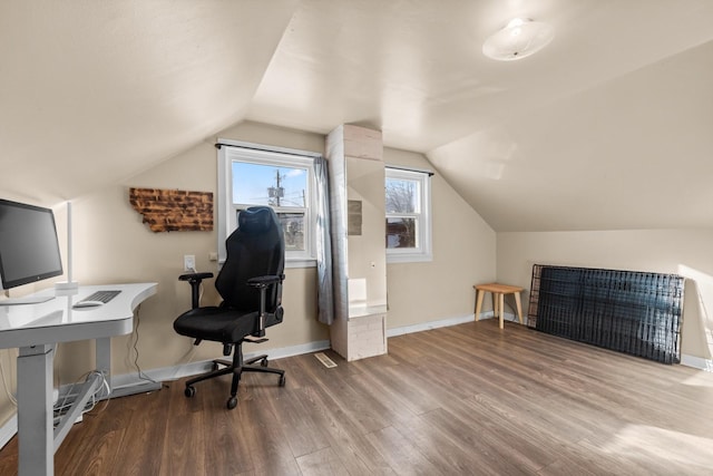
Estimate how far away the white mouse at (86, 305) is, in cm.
144.5
